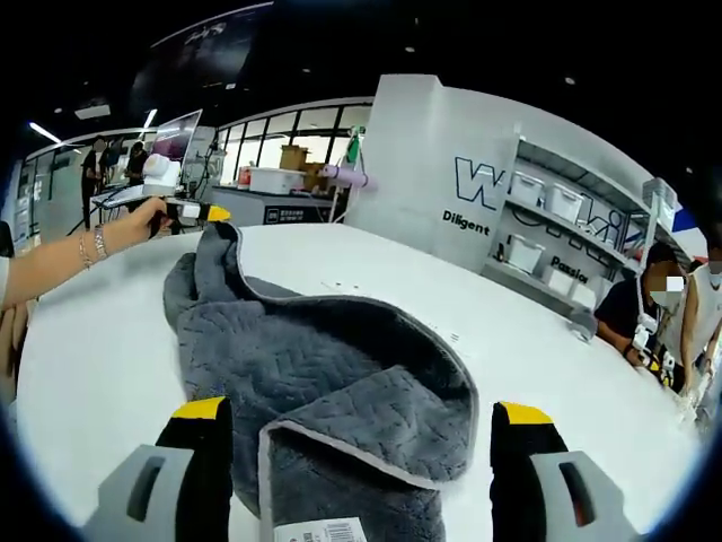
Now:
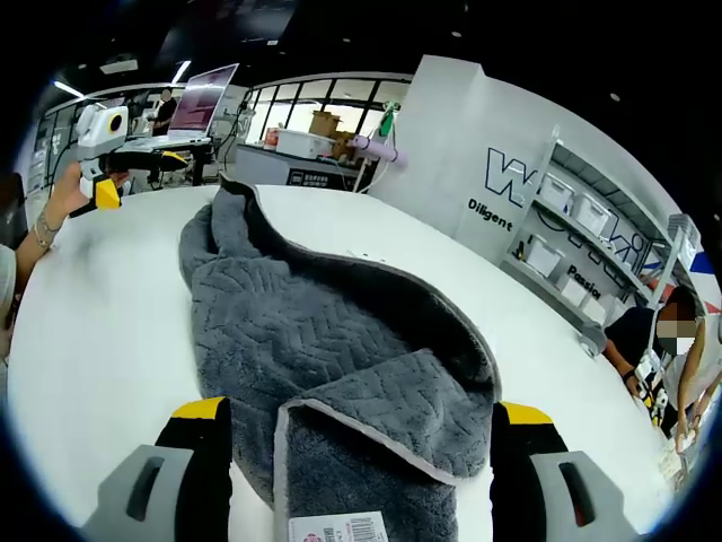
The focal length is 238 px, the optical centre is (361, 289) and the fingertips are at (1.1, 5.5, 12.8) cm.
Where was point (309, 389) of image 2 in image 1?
[286, 412]
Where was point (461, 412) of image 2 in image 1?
[438, 419]
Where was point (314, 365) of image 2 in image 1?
[291, 392]
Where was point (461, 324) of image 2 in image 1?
[426, 337]
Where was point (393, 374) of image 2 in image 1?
[364, 392]
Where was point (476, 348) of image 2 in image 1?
[444, 357]
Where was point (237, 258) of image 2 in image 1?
[215, 302]
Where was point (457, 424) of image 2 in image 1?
[433, 430]
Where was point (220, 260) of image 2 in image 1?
[200, 305]
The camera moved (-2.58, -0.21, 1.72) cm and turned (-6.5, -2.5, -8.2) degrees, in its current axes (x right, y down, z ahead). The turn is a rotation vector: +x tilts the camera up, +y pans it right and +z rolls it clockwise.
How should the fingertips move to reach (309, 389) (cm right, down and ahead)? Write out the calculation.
In image 1: (286, 412)
Lens distortion: too large to triangulate
Estimated depth ≈ 16.6 cm
Right of the camera ≈ -3.9 cm
Down from the camera ≈ 7.5 cm
Offset = (right, down, depth) - fingertips = (-3.9, 7.5, 16.6) - (1.1, 5.5, 12.8) = (-5.0, 2.0, 3.8) cm
Would closing now pinch that exact spot? no
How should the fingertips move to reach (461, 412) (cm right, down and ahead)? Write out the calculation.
In image 1: (438, 419)
Lens distortion: too large to triangulate
Estimated depth ≈ 16.5 cm
Right of the camera ≈ 8.3 cm
Down from the camera ≈ 10.2 cm
Offset = (right, down, depth) - fingertips = (8.3, 10.2, 16.5) - (1.1, 5.5, 12.8) = (7.2, 4.7, 3.7) cm
Would closing now pinch that exact spot? no
